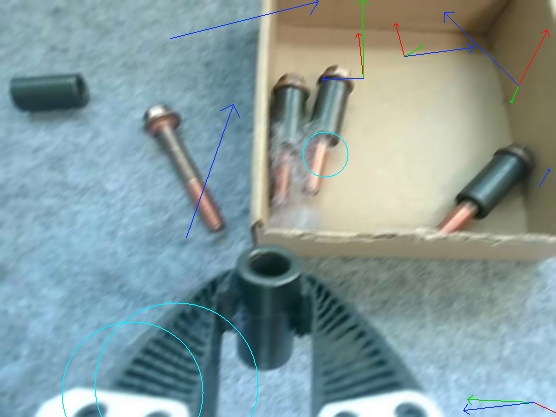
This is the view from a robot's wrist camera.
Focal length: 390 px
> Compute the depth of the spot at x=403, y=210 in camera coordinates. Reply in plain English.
The spot at x=403, y=210 has a depth from the camera of 211 millimeters.
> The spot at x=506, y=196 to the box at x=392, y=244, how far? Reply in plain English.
The estimated distance from the box at x=392, y=244 to the spot at x=506, y=196 is 94 millimeters.
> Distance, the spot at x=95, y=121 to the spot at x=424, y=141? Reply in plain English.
A string stretched from the spot at x=95, y=121 to the spot at x=424, y=141 would measure 187 millimeters.
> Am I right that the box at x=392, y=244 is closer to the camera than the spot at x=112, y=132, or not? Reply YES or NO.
YES
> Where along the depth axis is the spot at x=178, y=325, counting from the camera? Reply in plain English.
The distance between the lens and the spot at x=178, y=325 is 96 millimeters.
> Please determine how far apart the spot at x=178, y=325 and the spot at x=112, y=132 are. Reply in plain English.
The distance of the spot at x=178, y=325 from the spot at x=112, y=132 is about 159 millimeters.
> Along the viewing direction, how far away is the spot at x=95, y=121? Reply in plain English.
Along the camera's viewing axis, the spot at x=95, y=121 is 221 millimeters out.
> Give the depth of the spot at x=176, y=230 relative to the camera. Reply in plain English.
Relative to the camera, the spot at x=176, y=230 sits at a depth of 201 millimeters.
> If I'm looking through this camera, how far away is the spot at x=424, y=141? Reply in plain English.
The depth of the spot at x=424, y=141 is 227 millimeters.
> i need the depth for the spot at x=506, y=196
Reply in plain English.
The spot at x=506, y=196 has a depth from the camera of 216 millimeters.
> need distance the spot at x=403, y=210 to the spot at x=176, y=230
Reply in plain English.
The segment joining the spot at x=403, y=210 and the spot at x=176, y=230 has a length of 120 millimeters.
